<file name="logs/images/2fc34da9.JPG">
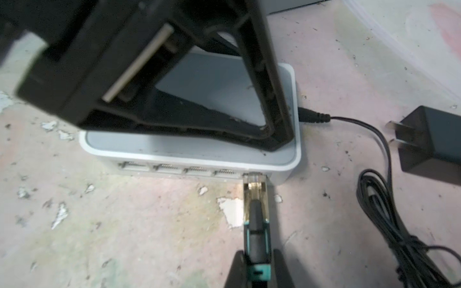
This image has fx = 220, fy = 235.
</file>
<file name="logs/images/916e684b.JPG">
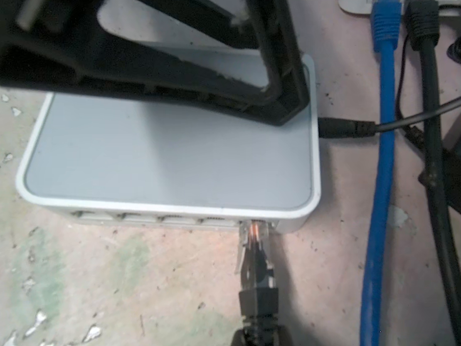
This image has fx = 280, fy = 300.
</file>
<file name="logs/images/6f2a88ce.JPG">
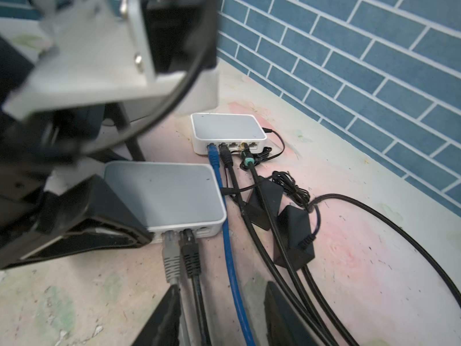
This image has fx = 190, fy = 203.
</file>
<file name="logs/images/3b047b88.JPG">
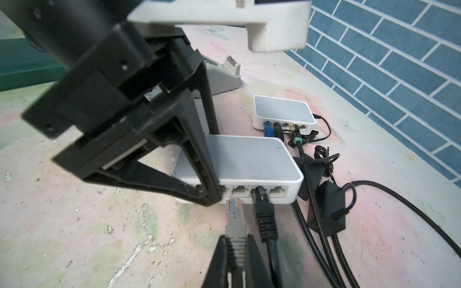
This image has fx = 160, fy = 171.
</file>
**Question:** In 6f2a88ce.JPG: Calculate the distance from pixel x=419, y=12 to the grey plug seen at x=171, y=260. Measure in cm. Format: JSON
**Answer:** {"value_cm": 53.8}

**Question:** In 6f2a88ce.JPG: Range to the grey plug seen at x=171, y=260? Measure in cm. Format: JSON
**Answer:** {"value_cm": 14.5}

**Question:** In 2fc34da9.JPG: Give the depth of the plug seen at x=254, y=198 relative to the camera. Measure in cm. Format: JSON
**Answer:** {"value_cm": 10.3}

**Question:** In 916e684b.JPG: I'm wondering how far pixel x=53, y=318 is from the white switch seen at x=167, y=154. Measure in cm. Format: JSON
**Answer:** {"value_cm": 6.8}

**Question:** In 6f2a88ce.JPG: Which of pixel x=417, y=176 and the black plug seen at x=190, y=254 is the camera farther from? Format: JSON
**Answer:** {"value": "pixel x=417, y=176"}

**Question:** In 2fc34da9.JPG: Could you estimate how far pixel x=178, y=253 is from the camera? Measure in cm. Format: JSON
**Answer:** {"value_cm": 10.7}

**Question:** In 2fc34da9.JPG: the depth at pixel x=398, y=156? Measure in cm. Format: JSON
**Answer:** {"value_cm": 13.4}

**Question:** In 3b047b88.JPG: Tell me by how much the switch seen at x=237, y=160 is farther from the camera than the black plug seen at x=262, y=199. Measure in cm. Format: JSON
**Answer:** {"value_cm": 2.2}

